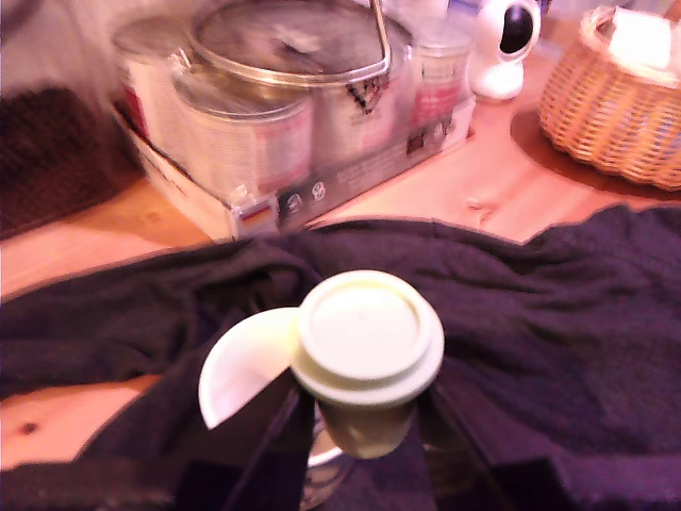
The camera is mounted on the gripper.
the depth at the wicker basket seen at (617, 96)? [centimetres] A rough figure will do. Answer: I'd say 46 centimetres.
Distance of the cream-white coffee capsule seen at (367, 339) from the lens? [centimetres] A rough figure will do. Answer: Roughly 9 centimetres from the viewpoint.
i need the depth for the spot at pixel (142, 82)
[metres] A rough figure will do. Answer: I'd estimate 0.37 metres.
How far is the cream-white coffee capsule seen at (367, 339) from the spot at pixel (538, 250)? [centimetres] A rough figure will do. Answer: About 32 centimetres.
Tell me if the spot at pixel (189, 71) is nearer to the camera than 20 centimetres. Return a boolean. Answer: false
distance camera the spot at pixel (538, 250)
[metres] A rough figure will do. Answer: Close to 0.37 metres.
